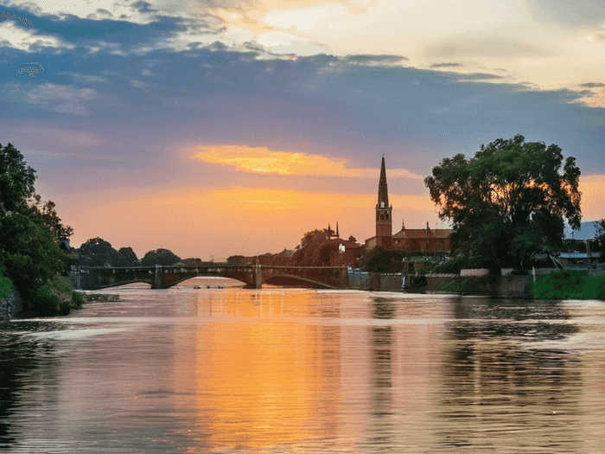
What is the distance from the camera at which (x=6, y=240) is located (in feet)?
240

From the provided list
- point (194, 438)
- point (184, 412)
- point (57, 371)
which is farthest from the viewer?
point (57, 371)

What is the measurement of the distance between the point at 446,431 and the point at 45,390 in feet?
40.6

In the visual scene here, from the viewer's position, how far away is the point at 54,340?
158 feet

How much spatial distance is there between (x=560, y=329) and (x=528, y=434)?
4018 cm

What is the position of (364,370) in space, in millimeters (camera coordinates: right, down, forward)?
(2141, 4970, 31922)

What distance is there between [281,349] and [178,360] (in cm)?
694

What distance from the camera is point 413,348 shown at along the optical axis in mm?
42625

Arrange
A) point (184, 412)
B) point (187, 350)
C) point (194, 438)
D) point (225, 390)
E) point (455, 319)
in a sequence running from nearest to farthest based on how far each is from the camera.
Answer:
point (194, 438)
point (184, 412)
point (225, 390)
point (187, 350)
point (455, 319)

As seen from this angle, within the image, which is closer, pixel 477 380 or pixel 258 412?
pixel 258 412

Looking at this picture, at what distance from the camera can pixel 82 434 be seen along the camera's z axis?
1800 centimetres

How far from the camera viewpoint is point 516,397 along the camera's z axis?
78.3 feet

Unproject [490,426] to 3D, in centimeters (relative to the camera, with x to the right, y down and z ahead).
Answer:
(386, 410, 1891)

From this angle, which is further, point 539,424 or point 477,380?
point 477,380

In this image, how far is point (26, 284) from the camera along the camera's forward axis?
7962 centimetres

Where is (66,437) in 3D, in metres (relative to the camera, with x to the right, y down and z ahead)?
(-4.53, 4.04, 17.72)

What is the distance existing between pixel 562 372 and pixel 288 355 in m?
12.1

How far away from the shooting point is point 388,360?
36094mm

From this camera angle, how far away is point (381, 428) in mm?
18906

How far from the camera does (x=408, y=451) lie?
16.2 m

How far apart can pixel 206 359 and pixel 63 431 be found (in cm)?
1841

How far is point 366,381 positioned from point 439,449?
1182 cm

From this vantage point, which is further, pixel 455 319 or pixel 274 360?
pixel 455 319
